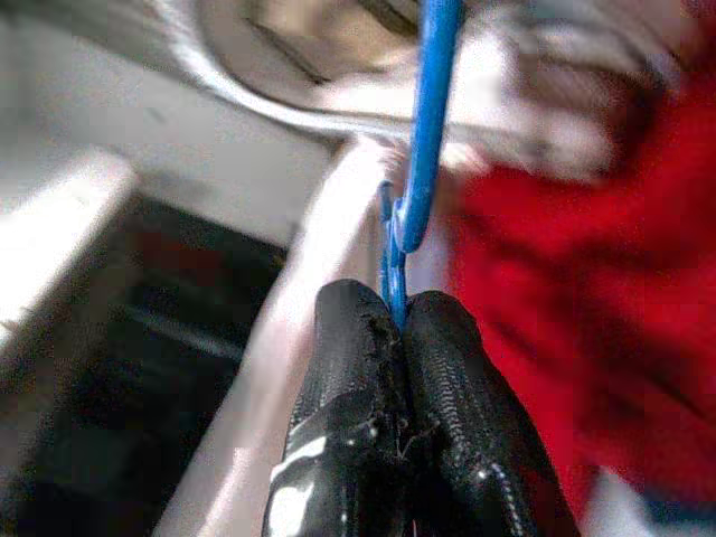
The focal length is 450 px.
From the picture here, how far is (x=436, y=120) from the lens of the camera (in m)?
0.068

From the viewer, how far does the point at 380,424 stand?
0.186 feet

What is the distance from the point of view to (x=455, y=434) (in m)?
0.059

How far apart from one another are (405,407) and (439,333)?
0.054ft

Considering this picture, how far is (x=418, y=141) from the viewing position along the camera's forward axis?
0.070 m

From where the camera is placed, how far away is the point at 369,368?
0.208 feet

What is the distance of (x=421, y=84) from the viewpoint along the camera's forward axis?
6.7cm

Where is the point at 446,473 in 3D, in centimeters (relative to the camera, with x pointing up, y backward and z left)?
(-2.7, -5.7, -1.1)

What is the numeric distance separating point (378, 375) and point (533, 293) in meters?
0.093

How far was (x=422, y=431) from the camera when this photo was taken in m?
0.061

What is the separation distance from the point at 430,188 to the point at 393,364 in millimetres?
29

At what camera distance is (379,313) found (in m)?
0.076

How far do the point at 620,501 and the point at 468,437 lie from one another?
0.126m

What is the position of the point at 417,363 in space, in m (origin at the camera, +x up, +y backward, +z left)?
(-0.016, -0.071, -0.010)
